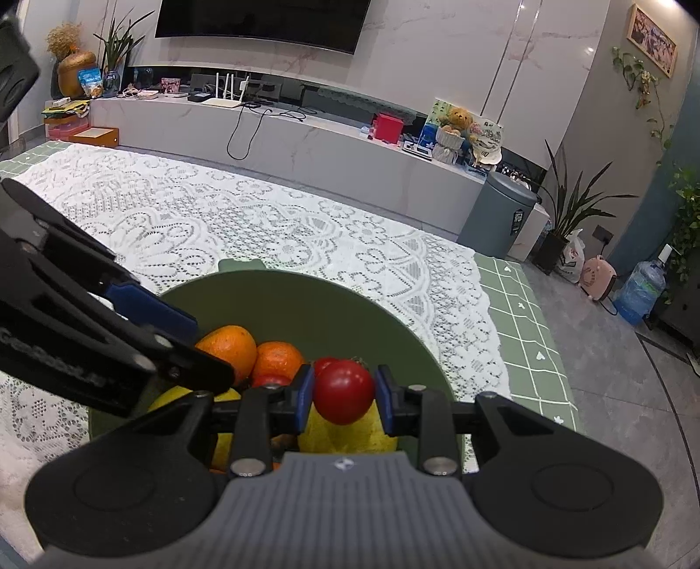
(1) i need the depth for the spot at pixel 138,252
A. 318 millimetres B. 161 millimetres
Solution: A.
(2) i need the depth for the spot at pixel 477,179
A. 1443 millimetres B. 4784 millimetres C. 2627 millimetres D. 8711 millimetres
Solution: A.
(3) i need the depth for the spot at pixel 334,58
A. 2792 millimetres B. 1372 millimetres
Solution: B.
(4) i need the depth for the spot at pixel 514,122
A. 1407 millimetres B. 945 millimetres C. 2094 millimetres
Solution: A.
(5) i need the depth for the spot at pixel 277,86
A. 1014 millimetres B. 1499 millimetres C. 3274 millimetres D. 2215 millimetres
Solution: B.
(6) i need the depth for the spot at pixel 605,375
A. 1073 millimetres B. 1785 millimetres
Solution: A.
